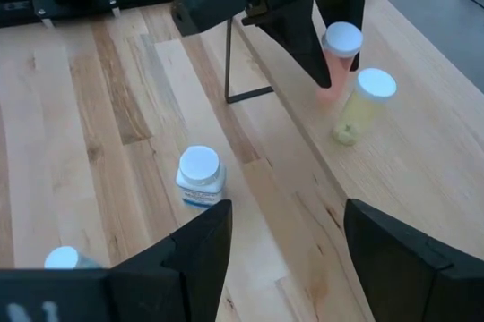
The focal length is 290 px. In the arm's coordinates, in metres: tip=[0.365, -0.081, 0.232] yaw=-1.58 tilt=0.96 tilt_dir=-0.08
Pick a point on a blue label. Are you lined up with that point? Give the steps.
Blue label: pixel (196, 200)
Where the gripper would land, going straight down: (254, 309)
Offset right in the image ≈ -0.071 m
Offset up in the image ≈ 0.107 m
Image right, in the arm's axes = (cos(yaw), sin(yaw)) = (cos(-1.58), sin(-1.58)) = (-0.009, -1.000)
Image up, in the arm's axes = (-sin(yaw), cos(yaw)) = (1.000, -0.009)
Move = offset right × image right + offset up × image up = -0.071 × (-0.009, -1.000) + 0.107 × (1.000, -0.009) = (0.108, 0.070) m
Target = tip + move = (0.365, -0.081) + (0.108, 0.070) = (0.473, -0.011) m
Length of the move = √(0.108² + 0.070²) = 0.129 m
Lined up (within 0.02 m)? 0.129 ≥ 0.02, so no
